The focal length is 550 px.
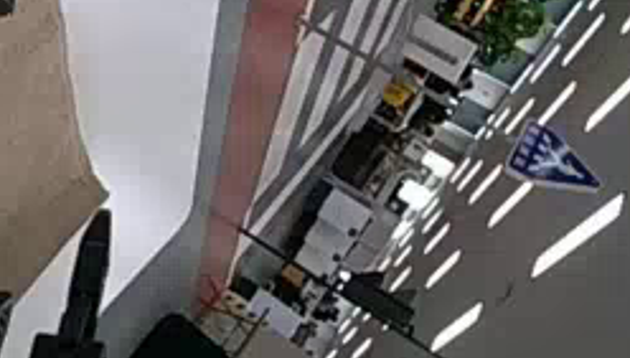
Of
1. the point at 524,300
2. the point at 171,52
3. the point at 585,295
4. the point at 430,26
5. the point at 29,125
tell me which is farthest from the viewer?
the point at 430,26

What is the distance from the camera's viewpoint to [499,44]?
1070.7 cm

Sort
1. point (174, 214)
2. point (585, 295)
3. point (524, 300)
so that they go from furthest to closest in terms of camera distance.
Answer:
1. point (524, 300)
2. point (585, 295)
3. point (174, 214)

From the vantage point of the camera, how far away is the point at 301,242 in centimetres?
995.9

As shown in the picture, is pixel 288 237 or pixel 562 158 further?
pixel 288 237

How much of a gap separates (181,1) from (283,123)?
4.400 m

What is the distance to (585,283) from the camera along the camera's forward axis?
16.019 feet

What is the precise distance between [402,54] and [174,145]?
805.6cm

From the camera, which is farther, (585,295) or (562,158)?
(585,295)

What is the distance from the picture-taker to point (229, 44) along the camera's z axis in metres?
2.852

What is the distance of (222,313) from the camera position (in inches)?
256.12

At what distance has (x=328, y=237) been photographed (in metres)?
9.779

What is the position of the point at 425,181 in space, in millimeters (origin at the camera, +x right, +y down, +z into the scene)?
(2115, 37, 11264)

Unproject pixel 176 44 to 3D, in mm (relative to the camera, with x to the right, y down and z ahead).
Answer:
(-147, -143, 565)

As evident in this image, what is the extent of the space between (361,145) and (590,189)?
678.5cm

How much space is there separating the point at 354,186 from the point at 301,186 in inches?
79.10

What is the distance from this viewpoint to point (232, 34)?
9.148 feet

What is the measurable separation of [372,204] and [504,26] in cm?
411.6

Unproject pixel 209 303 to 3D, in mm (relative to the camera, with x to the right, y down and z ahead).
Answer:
(-1255, 1472, 6469)

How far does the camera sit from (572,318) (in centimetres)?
475.7

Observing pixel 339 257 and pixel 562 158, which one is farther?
pixel 339 257

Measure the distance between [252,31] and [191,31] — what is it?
8.378ft

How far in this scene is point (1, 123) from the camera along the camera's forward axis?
36.9 centimetres
